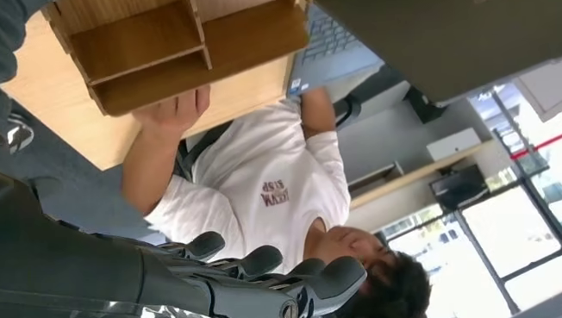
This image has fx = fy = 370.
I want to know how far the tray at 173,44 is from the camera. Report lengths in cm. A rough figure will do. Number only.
31

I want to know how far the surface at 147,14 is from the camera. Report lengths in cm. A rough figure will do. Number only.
32

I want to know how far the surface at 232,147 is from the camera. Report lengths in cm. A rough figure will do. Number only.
94

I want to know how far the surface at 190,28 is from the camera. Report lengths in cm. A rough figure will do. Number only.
32

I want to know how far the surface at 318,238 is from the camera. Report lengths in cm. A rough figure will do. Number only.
91

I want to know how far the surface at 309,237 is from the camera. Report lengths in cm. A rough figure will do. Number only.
94

